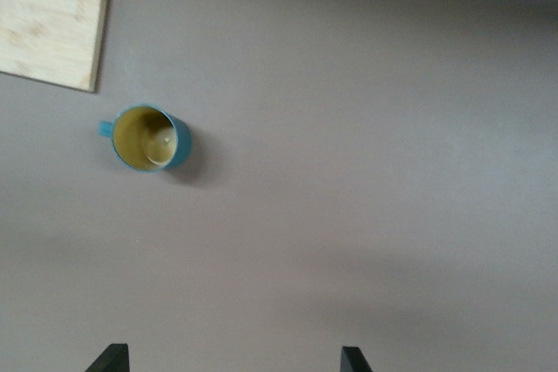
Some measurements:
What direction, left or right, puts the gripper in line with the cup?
left

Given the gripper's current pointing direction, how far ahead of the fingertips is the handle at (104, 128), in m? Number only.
0.311

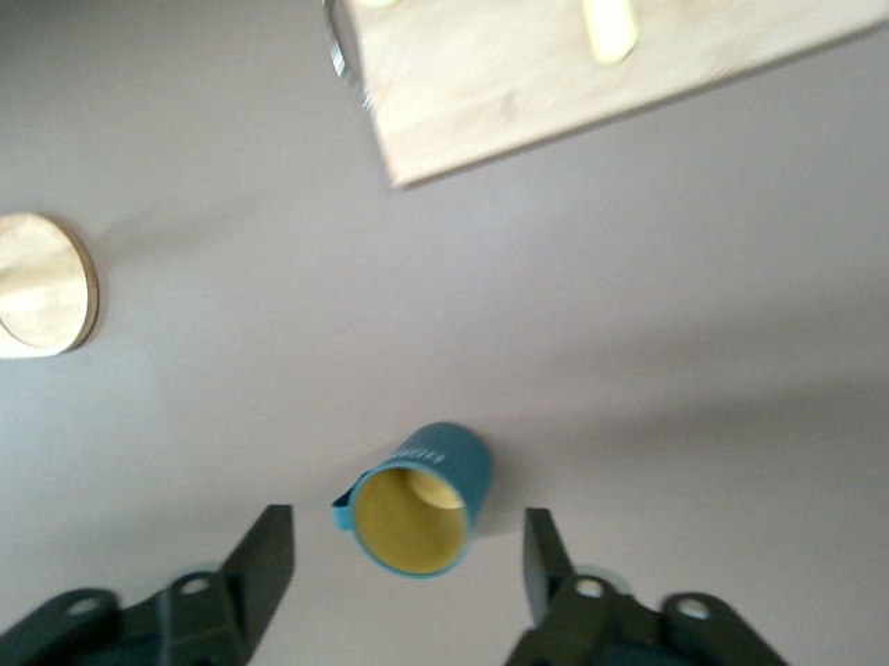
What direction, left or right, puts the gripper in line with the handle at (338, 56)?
left

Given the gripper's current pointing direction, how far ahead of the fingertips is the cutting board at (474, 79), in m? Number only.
0.234

